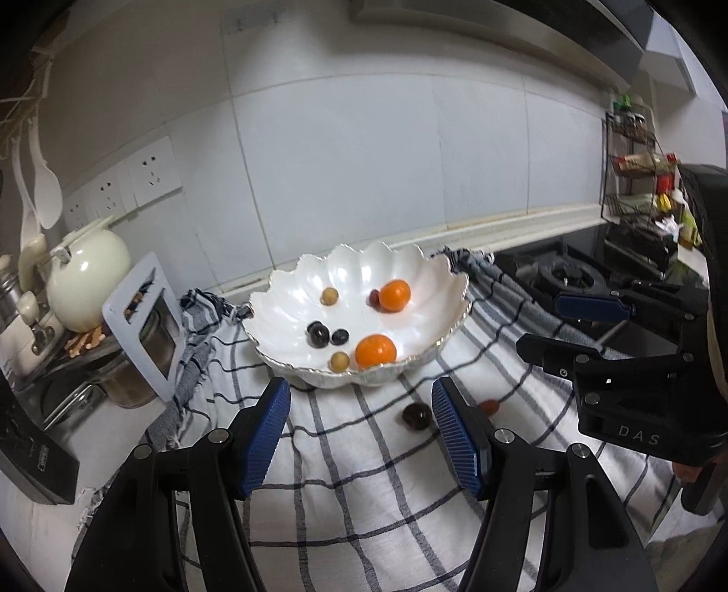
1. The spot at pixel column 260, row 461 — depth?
Approximately 7.3 centimeters
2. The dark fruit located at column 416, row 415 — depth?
Approximately 24.3 centimeters
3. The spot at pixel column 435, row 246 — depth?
Approximately 52.6 centimeters
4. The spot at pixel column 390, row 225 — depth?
Approximately 49.4 centimeters
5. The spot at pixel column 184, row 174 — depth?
Approximately 33.1 centimeters
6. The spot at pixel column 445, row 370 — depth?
Approximately 30.5 centimeters
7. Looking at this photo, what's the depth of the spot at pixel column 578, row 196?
Approximately 60.6 centimeters
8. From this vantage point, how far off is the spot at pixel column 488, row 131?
Approximately 43.9 centimeters
